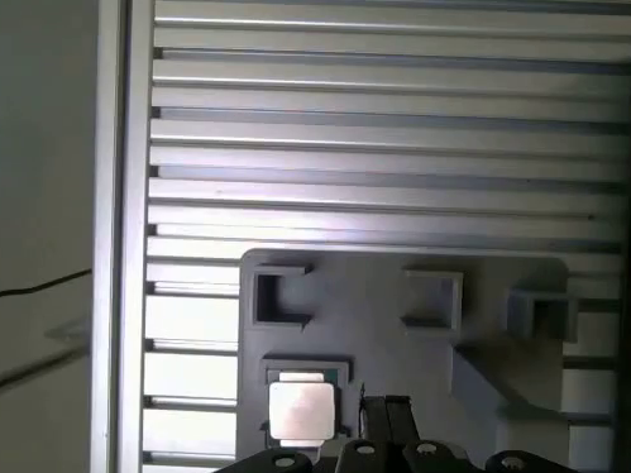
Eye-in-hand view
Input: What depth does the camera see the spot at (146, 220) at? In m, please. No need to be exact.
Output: 0.35 meters
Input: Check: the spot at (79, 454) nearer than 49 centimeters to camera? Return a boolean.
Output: False
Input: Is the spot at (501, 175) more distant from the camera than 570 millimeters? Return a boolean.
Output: False
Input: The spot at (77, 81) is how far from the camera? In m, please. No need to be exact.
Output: 1.22 meters
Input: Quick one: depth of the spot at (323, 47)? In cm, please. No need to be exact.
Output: 34 centimeters
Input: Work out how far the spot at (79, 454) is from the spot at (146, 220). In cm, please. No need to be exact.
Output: 110 centimeters
